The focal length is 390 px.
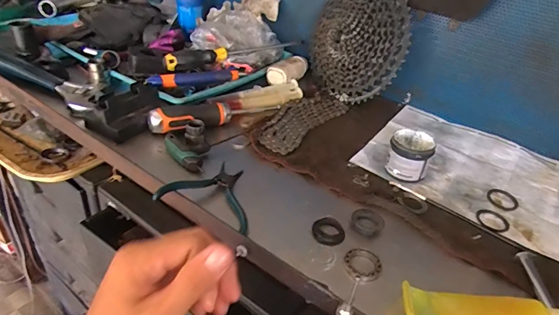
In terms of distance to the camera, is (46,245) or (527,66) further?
(46,245)

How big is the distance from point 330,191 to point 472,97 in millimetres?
306

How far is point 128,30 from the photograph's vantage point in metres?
0.748

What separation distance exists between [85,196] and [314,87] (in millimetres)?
429

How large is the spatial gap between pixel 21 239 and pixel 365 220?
3.849 ft

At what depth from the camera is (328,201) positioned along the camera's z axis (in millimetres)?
454

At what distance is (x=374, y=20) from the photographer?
1.923 ft

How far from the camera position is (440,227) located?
432 mm

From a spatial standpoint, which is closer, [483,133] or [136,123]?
[136,123]

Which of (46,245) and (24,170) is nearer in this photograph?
(24,170)

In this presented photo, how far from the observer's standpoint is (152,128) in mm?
522

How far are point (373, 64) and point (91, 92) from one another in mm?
435

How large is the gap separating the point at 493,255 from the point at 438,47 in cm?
32.9

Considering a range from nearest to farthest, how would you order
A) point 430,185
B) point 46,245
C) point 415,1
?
point 430,185 → point 415,1 → point 46,245

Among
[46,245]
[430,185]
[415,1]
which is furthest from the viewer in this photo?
[46,245]

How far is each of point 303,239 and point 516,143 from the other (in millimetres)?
392

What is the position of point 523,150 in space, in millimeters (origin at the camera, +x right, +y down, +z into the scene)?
(360, -11, 570)

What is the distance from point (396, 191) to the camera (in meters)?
0.473

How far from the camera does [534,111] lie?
55.8 centimetres

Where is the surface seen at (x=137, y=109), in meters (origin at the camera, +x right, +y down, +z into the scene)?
(-0.199, -0.067, 0.541)

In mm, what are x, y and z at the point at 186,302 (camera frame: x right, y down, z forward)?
(-63, 99, 264)

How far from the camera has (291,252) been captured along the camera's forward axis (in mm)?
388

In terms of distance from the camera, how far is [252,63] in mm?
675
